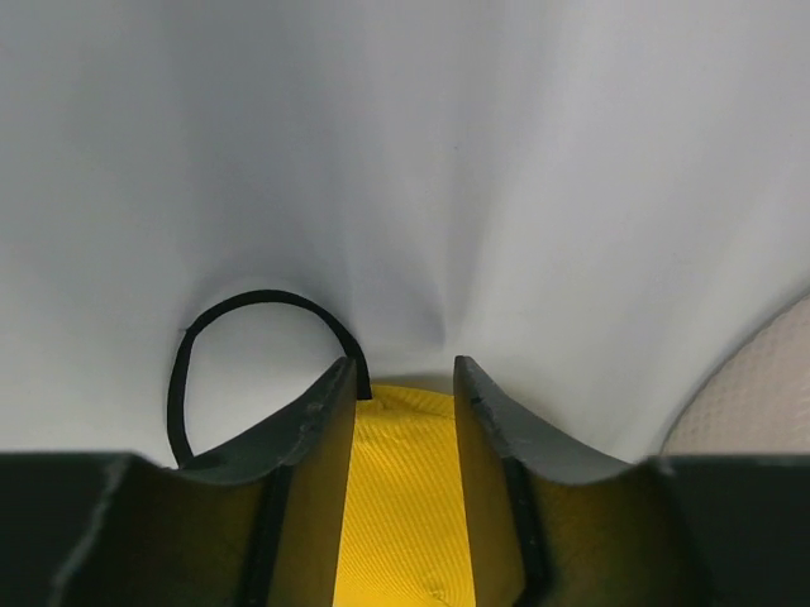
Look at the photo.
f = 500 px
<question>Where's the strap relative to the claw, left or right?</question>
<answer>left</answer>
